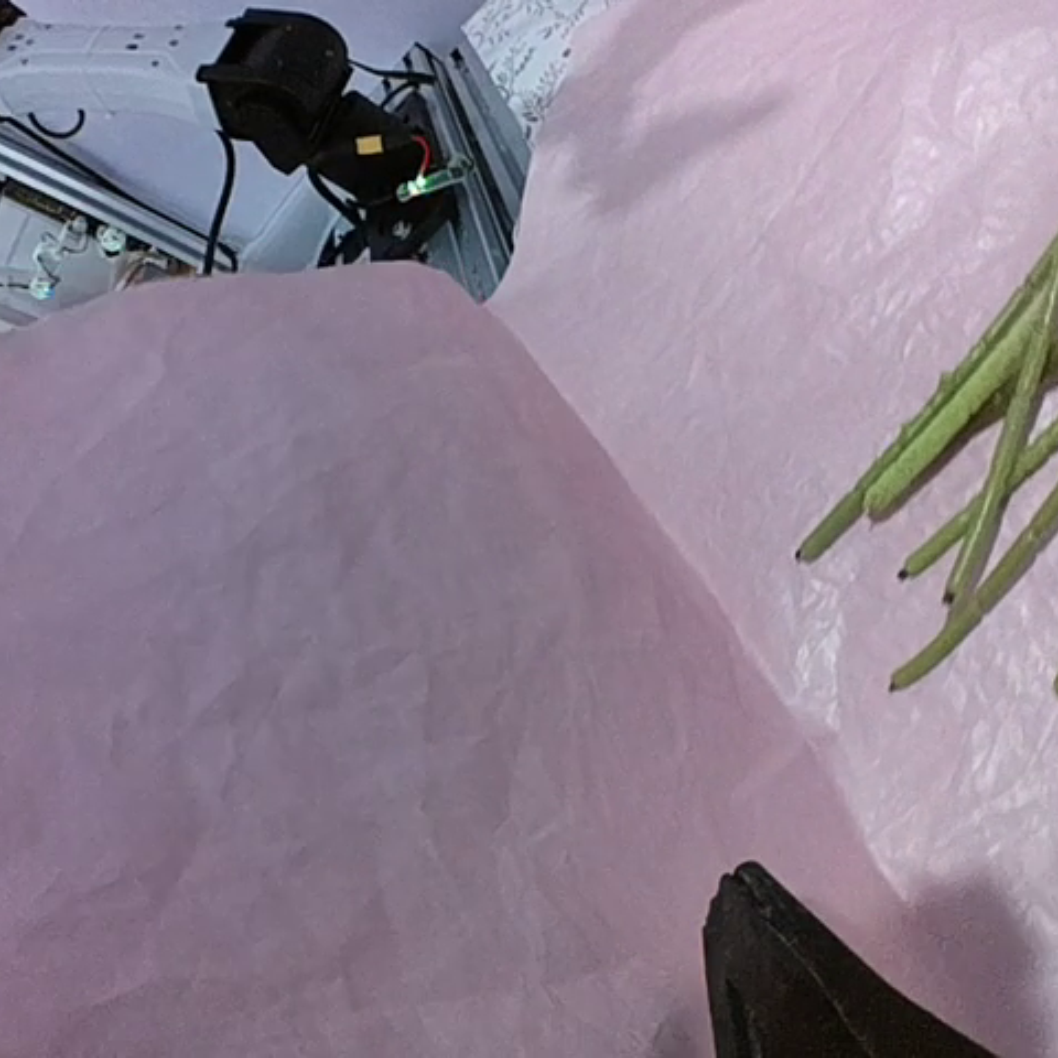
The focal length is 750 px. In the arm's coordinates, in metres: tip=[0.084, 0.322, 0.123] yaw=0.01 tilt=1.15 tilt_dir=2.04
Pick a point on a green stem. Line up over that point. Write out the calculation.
Green stem: pixel (1043, 519)
Where the gripper would land: (805, 882)
Error right in the image ≈ 0.081 m
Error up in the image ≈ 0.070 m
Image right, in the arm's axes = (cos(yaw), sin(yaw)) = (cos(0.01), sin(0.01)) = (1.000, 0.010)
Image up, in the arm's axes = (-sin(yaw), cos(yaw)) = (-0.010, 1.000)
Move = error right × image right + error up × image up = 0.081 × (1.000, 0.010) + 0.070 × (-0.010, 1.000) = (0.080, 0.071) m
Goal = tip + move = (0.084, 0.322) + (0.080, 0.071) = (0.164, 0.393) m
Distance to move = √(0.080² + 0.071²) = 0.107 m
Already lined up (within 0.02 m)? 0.107 ≥ 0.02, so no
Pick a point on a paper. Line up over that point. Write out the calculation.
Paper: pixel (790, 199)
Where the gripper would land: (805, 882)
Error right in the image ≈ 0.050 m
Error up in the image ≈ 0.215 m
Image right, in the arm's axes = (cos(yaw), sin(yaw)) = (cos(0.01), sin(0.01)) = (1.000, 0.010)
Image up, in the arm's axes = (-sin(yaw), cos(yaw)) = (-0.010, 1.000)
Move = error right × image right + error up × image up = 0.050 × (1.000, 0.010) + 0.215 × (-0.010, 1.000) = (0.048, 0.215) m
Goal = tip + move = (0.084, 0.322) + (0.048, 0.215) = (0.132, 0.537) m
Distance to move = √(0.048² + 0.215²) = 0.220 m
Already lined up (within 0.02 m)? 0.220 ≥ 0.02, so no
